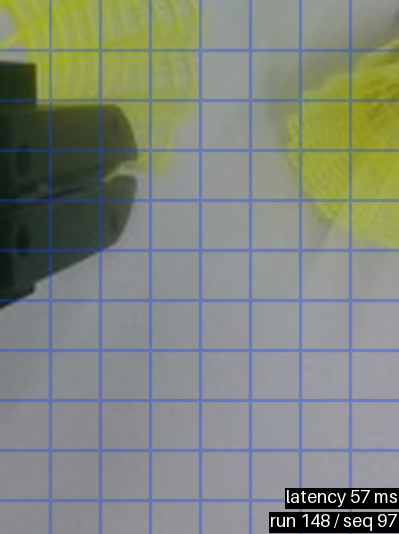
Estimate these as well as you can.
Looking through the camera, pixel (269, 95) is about nine inches away.
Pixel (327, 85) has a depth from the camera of nine inches.
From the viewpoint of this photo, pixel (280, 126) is ten inches away.
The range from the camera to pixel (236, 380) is nine inches.
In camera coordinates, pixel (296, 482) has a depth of ten inches.
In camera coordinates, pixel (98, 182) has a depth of four inches.
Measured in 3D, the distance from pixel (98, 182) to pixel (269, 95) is six inches.
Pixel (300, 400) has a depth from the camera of ten inches.
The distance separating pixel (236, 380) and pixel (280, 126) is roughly three inches.
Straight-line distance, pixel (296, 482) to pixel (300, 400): one inch.
